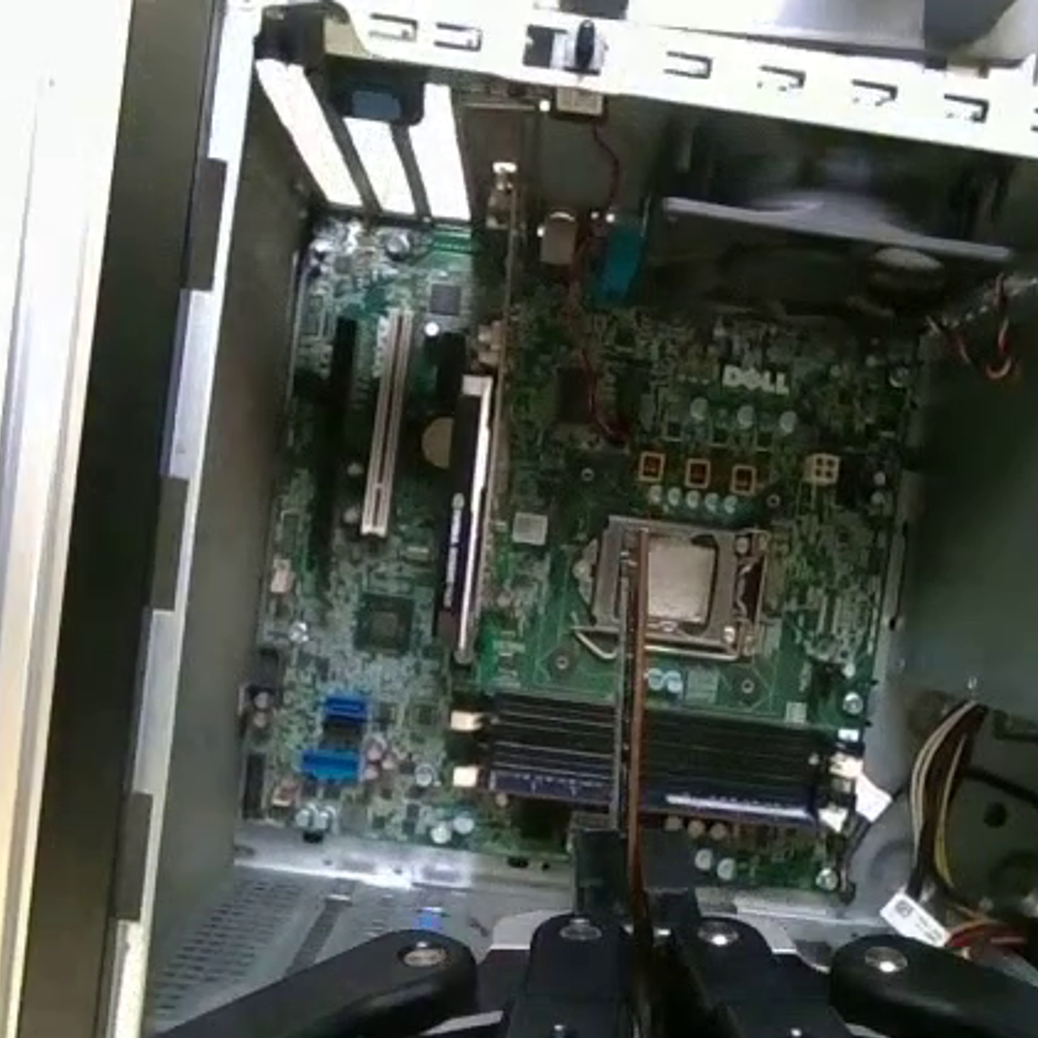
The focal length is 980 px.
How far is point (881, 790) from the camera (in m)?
0.402
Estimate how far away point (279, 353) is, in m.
0.374
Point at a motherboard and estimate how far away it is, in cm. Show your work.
Location: (716, 437)
Endpoints: (274, 519), (882, 602)
Span in the image = √((882 − 274)² + (602 − 519)²) = 614 px
Real span ≈ 24.5 cm
Depth = focal length × real span / span in the image = 980 × 24.5 / 614 = 39.1 cm
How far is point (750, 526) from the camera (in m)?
0.389
